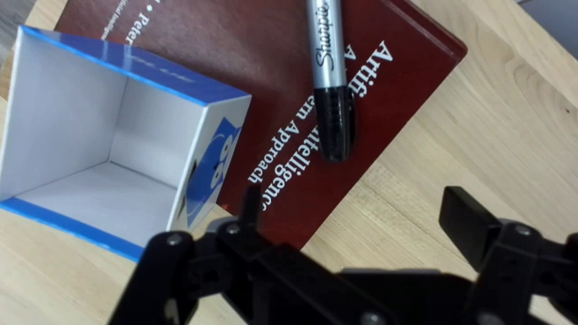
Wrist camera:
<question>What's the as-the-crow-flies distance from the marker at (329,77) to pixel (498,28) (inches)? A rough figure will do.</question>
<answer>Around 6 in.</answer>
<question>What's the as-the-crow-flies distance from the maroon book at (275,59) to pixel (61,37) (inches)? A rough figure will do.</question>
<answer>Around 5 in.</answer>
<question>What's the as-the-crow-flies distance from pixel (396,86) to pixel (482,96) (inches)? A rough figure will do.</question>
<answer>Around 3 in.</answer>
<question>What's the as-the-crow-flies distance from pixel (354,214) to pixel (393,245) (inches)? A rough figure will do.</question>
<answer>Around 2 in.</answer>
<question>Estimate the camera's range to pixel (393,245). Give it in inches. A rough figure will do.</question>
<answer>Maybe 11 in.</answer>
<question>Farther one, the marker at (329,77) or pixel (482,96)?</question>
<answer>Probably pixel (482,96).</answer>
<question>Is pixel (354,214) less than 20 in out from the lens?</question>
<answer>Yes.</answer>
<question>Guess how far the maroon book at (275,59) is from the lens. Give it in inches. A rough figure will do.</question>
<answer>Maybe 9 in.</answer>
